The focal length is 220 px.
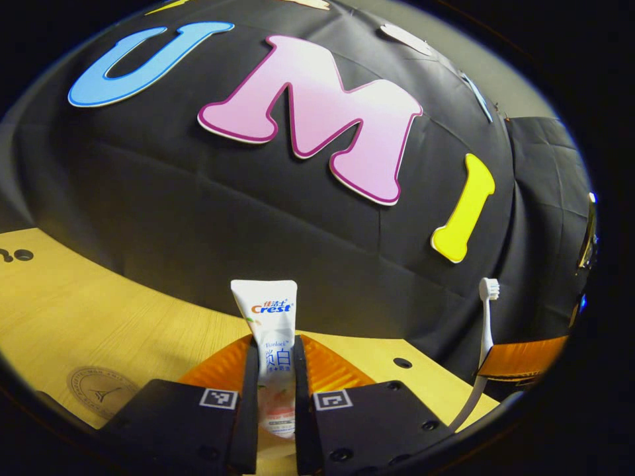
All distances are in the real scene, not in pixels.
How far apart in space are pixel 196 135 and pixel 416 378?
25.62 inches

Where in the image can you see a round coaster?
(100, 391)

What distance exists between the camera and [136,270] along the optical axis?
27.7 centimetres

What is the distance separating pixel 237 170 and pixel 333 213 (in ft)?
0.540

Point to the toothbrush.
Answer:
(487,317)

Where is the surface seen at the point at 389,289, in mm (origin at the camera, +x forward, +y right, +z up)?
(424, 157, -121)

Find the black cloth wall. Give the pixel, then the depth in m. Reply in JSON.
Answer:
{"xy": [253, 218], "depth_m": 0.302}

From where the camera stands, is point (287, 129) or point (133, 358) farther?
point (287, 129)

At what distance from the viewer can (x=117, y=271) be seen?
0.871 feet

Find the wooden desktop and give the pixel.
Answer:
[75,317]

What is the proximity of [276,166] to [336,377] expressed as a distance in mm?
290

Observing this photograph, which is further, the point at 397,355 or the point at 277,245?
the point at 397,355

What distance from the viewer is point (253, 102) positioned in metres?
0.243

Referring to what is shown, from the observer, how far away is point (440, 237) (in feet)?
1.418

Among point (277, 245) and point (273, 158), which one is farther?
point (277, 245)

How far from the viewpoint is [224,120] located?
0.779 feet

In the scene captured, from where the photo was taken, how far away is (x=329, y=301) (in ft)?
1.286

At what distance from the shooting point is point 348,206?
1.116ft

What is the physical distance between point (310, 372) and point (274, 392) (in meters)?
0.032

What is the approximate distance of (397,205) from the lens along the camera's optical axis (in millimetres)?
370

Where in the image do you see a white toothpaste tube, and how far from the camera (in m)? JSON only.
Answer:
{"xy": [268, 317], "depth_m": 0.111}

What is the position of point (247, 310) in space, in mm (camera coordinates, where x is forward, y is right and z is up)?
(107, -38, -46)
